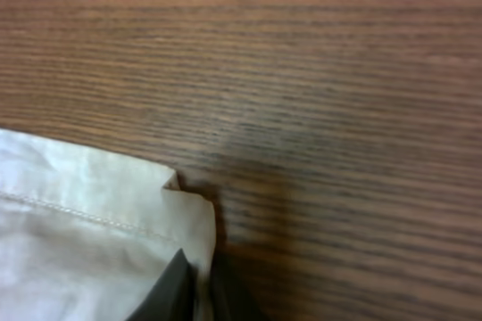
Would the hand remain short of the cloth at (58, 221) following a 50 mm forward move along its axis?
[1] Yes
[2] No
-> [2] No
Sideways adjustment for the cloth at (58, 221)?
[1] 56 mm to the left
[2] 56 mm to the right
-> [1] 56 mm to the left
